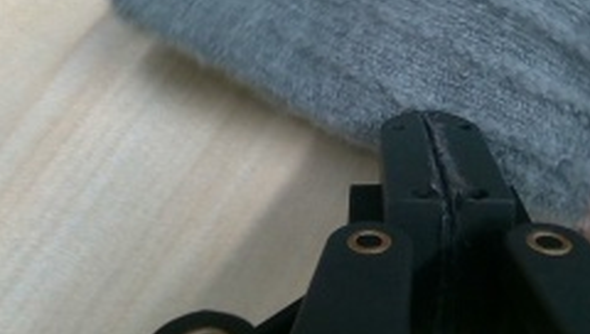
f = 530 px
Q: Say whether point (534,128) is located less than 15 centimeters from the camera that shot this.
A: yep
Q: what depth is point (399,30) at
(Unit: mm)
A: 95 millimeters
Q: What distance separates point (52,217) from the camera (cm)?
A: 11.1 centimeters
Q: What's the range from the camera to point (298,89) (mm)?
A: 101 millimeters
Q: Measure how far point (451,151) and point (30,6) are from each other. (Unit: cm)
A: 9.7 centimeters
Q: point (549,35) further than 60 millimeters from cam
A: yep
